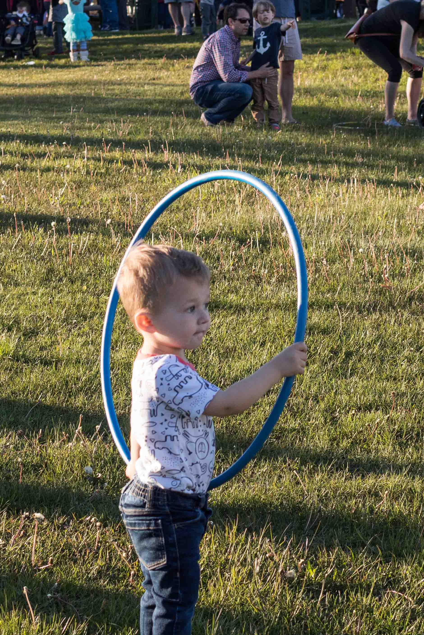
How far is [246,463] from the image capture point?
12.8 ft

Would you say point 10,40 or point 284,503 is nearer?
point 284,503

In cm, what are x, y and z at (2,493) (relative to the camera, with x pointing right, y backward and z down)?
(-78, -469, 66)

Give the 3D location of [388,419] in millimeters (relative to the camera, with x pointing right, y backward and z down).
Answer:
(750, -5316, 434)

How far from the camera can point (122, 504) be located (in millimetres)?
3470

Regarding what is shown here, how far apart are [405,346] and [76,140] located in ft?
21.6

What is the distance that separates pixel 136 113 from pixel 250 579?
34.8 ft

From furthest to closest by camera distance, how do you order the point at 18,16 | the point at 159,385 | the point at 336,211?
the point at 18,16 > the point at 336,211 > the point at 159,385

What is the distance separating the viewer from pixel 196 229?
849cm

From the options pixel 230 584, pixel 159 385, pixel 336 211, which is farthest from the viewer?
pixel 336 211

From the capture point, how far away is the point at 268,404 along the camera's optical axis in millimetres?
5708

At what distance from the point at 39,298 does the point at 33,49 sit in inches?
592

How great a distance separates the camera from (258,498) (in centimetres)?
461

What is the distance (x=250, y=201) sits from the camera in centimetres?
937

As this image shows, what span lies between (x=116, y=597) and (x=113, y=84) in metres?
13.5

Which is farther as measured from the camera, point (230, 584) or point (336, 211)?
point (336, 211)

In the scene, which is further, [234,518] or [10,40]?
[10,40]

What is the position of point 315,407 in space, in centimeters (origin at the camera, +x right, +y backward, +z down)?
(45, -546, 40)

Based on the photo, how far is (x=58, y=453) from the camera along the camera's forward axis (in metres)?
4.99

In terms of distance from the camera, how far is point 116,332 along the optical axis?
263 inches

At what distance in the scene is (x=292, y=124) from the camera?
42.6 ft

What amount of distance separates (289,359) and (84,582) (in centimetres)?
114

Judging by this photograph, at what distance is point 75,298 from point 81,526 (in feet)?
9.56
